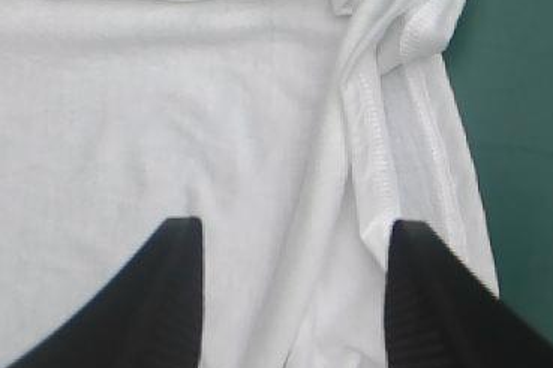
tool tip to the T-shirt located at (77, 97), distance please
Measure in millimeters. Answer: 281
